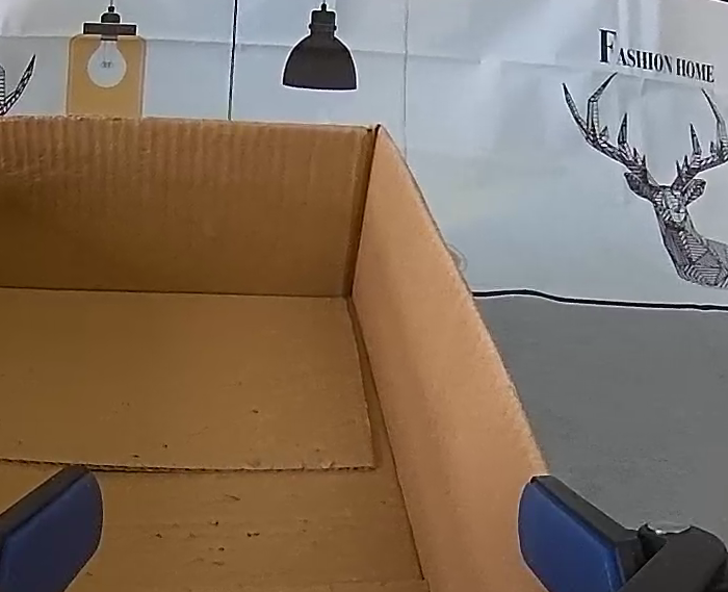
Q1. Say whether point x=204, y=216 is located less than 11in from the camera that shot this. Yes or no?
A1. No.

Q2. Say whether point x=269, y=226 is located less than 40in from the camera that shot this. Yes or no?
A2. Yes.

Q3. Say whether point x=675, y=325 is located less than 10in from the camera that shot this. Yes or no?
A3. No.

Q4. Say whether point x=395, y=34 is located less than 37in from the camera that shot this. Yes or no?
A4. Yes.

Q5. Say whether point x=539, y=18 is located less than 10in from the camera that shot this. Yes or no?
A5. No.

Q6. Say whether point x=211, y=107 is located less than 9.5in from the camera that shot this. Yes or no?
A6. No.

